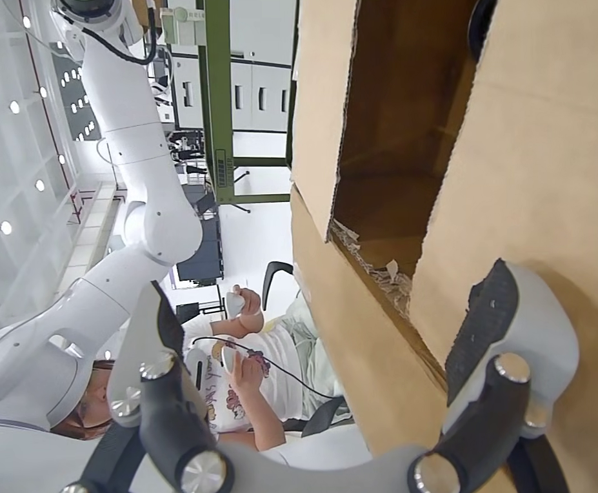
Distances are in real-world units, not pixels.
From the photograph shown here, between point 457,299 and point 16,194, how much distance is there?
677.8 centimetres

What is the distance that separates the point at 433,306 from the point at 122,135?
48.1cm

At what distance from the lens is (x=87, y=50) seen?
0.398m

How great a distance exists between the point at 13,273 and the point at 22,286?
0.235m

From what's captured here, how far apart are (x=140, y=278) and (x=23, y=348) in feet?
0.527

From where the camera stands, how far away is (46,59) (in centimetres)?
543.7

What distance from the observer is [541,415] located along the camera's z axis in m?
0.065

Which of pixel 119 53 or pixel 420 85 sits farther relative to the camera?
pixel 119 53

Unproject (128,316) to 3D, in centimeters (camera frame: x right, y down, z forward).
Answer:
(-26.1, 10.7, 48.1)

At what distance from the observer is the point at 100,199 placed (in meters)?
6.105

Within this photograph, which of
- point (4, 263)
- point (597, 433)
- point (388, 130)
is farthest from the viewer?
point (4, 263)

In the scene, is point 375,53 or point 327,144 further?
point 375,53

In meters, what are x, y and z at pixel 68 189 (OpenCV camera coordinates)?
(-4.434, -1.082, 6.217)

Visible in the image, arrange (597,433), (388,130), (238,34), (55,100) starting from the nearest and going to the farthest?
(597,433)
(388,130)
(238,34)
(55,100)

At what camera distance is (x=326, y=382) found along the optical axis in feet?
2.633

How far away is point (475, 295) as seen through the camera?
0.102 meters

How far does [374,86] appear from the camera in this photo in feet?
0.900

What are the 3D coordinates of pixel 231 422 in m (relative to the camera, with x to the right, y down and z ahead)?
(-0.175, 0.439, 0.751)

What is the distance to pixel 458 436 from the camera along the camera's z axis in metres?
0.057

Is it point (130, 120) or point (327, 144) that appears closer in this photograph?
point (327, 144)

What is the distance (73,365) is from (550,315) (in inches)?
21.34

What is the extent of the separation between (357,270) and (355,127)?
0.509ft

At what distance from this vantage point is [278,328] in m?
0.970
